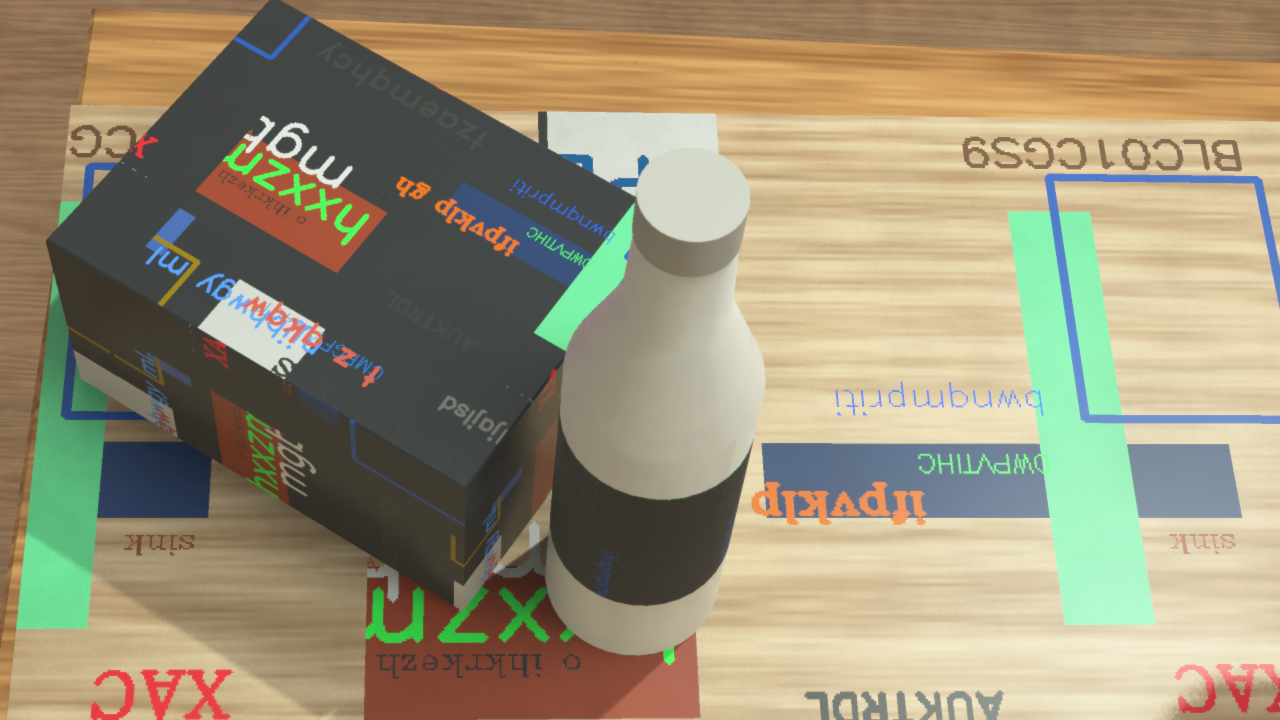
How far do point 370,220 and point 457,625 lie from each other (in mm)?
141

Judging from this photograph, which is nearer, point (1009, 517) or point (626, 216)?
point (626, 216)

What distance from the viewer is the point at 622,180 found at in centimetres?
90.7

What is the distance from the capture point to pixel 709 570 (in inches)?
30.41

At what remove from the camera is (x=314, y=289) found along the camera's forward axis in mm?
767

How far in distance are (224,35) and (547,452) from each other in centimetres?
24.1

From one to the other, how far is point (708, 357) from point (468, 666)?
0.609 feet

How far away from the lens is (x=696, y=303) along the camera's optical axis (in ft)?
2.113

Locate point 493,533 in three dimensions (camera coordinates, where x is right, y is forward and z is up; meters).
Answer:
(-0.049, 0.793, -0.058)

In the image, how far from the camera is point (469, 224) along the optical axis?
78.4 cm

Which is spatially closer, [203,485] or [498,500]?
[498,500]

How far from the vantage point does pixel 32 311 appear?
5.873ft

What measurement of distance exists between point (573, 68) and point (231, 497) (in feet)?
0.739

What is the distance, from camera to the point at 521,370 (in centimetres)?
75.7

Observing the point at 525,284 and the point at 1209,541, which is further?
the point at 1209,541

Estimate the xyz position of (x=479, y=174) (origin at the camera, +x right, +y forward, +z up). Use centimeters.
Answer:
(-5.3, 79.4, 6.2)

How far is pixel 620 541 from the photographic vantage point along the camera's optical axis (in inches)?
29.00
